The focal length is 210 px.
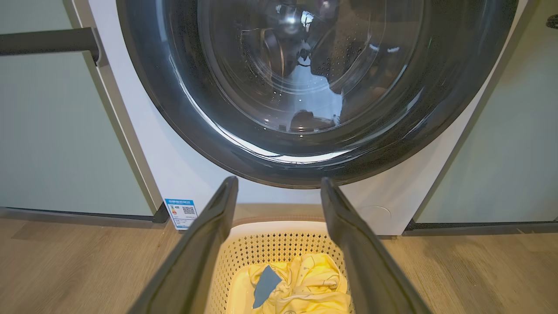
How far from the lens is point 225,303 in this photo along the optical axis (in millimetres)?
416

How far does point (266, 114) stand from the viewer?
36.6cm

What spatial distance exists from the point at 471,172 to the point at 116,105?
68.5cm

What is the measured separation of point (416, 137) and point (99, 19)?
48.9 cm

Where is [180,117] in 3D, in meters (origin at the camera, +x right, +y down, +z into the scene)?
(-0.155, -0.055, 0.334)

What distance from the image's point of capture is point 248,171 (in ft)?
1.241

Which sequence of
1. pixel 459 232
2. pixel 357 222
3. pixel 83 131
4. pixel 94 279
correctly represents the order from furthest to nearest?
pixel 459 232 → pixel 94 279 → pixel 83 131 → pixel 357 222

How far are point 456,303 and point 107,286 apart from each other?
2.544 feet

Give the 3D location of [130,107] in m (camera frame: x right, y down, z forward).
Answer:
(-0.251, -0.076, 0.355)

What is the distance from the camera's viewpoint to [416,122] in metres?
0.320

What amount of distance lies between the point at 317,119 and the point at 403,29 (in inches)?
6.73

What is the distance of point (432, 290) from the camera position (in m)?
0.468

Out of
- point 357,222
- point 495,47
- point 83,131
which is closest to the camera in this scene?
point 357,222

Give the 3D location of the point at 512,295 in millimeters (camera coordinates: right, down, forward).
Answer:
(538, 332, 454)

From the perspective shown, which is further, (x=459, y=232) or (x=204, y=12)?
(x=459, y=232)

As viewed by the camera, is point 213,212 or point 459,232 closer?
point 213,212

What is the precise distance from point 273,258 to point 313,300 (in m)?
0.167

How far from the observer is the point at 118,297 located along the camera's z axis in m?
0.444

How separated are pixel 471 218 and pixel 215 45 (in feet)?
2.240

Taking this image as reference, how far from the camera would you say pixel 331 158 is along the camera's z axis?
1.189 ft

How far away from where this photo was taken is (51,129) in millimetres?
377

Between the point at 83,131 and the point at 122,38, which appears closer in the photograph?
the point at 122,38

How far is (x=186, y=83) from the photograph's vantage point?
0.317 meters
